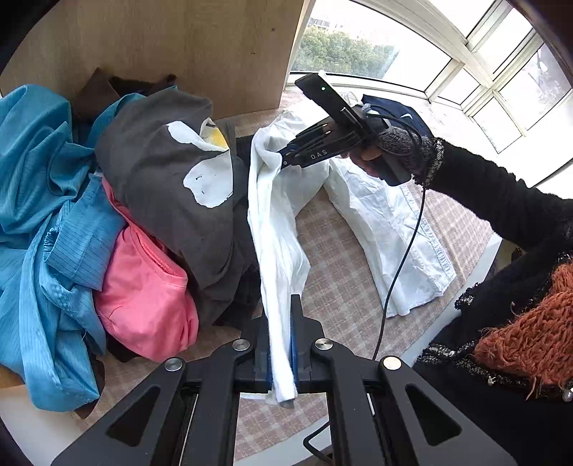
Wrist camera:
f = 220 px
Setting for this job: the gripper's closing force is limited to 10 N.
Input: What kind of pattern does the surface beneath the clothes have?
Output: It has a pale checked, grid-like pattern.
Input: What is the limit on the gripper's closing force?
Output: 10 N
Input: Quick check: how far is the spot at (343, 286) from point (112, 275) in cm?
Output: 36.5 cm
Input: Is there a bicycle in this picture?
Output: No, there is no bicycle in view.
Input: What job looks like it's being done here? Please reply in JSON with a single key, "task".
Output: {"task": "handling and sorting clothes"}
